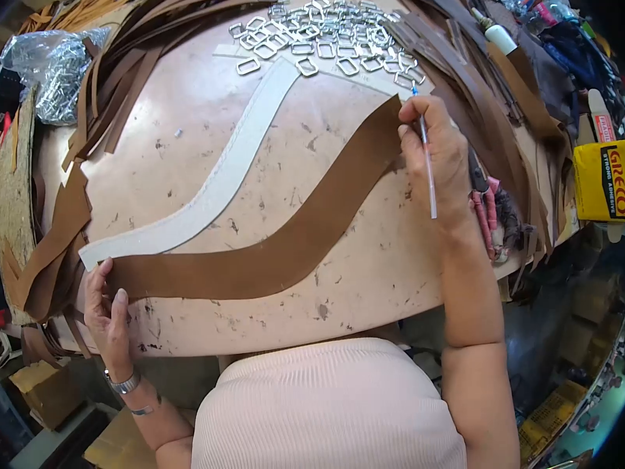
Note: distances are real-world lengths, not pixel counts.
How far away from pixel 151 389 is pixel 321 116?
1.253ft

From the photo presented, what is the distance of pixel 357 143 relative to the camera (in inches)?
8.51

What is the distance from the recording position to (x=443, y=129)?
0.15 meters

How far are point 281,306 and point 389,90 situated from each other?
0.26 m

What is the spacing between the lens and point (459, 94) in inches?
8.59

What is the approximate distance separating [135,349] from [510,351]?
2.08 m

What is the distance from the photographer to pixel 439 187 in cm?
16.4

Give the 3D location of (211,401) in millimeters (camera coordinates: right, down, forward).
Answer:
(-106, 180, 193)

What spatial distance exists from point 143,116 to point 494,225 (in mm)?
438

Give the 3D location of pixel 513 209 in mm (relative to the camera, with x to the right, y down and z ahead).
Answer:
(263, -33, 229)

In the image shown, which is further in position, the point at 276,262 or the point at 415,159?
the point at 276,262

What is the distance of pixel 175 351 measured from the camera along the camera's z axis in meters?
0.22

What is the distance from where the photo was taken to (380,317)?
238 mm

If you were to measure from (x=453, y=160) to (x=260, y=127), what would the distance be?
0.18 metres

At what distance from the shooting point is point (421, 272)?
0.24 m

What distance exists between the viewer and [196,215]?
21.5 cm

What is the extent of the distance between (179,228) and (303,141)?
0.15m

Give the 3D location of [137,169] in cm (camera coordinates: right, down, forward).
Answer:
(-19.2, -7.3, 20.6)

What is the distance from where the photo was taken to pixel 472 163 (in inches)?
8.92

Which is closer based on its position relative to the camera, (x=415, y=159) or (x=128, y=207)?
(x=415, y=159)
